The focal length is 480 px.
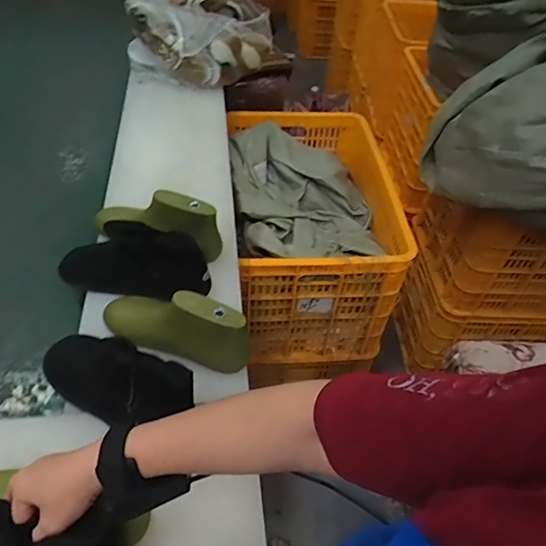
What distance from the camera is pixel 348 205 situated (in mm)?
1294

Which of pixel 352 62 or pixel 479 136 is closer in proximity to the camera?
pixel 479 136

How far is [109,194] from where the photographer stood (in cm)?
96.7

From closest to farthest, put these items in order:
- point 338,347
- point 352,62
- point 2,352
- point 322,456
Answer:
point 322,456 → point 2,352 → point 338,347 → point 352,62

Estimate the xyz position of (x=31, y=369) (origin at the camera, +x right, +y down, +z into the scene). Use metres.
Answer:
(-0.356, 0.143, 0.703)

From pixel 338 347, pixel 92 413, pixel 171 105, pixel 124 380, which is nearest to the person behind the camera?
pixel 124 380

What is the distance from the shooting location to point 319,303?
1099 mm

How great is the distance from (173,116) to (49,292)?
0.487 metres

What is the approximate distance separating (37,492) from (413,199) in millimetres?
1434

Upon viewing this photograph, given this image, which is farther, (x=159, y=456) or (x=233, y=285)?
(x=233, y=285)

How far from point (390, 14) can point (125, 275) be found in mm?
1612

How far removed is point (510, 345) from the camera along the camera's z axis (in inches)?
36.53

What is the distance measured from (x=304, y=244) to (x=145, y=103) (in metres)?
0.495

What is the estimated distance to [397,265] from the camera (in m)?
0.994

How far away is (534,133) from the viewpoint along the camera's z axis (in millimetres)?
913

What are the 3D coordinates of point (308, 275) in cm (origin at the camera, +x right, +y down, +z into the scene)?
(7.6, 0.6, 100.4)

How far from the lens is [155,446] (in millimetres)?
384

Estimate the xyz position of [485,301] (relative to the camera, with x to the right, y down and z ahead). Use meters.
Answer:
(0.583, 0.077, 1.307)

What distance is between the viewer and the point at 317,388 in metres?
0.367

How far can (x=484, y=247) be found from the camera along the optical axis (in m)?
1.221

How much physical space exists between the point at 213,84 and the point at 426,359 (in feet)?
3.339

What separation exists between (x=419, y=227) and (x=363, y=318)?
0.566m

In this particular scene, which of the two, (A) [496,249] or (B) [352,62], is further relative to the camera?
(B) [352,62]
